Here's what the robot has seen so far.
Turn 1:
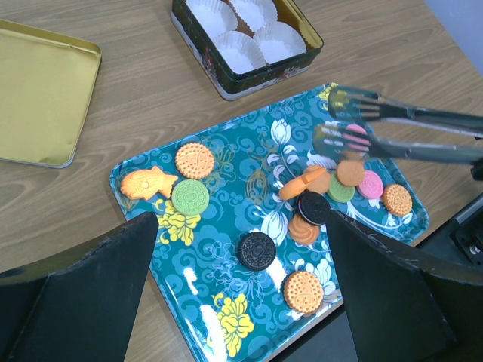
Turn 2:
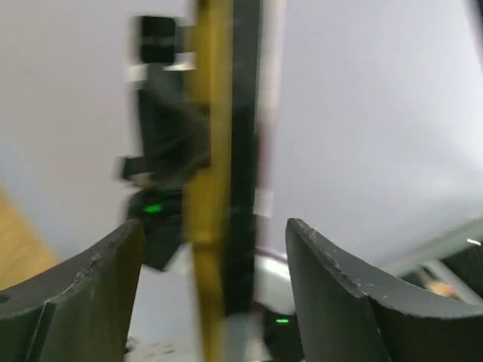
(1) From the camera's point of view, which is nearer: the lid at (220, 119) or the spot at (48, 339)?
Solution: The spot at (48, 339).
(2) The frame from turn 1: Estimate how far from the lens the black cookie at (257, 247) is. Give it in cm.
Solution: ~34 centimeters.
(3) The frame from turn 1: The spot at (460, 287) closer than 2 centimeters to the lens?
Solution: No.
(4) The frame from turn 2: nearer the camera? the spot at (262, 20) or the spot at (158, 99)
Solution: The spot at (262, 20).
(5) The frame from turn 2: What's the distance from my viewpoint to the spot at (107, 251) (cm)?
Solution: ~11 centimeters.
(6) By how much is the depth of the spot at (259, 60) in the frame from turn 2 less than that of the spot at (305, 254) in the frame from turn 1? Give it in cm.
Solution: 26 centimeters.
